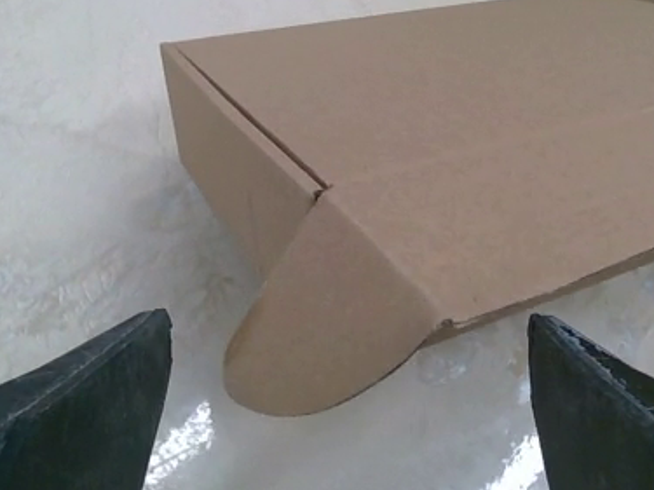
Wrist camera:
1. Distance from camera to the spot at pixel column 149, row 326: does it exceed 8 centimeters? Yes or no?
Yes
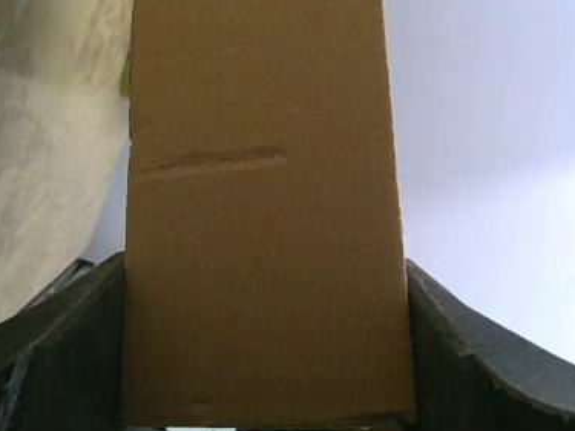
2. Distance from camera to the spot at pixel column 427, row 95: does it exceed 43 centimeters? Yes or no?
Yes
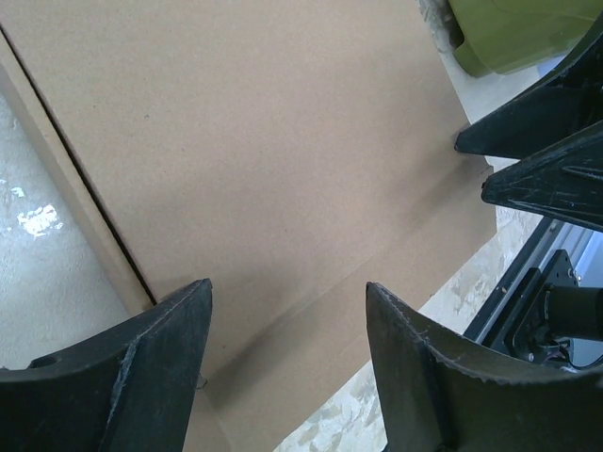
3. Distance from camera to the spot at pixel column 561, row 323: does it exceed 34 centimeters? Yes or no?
Yes
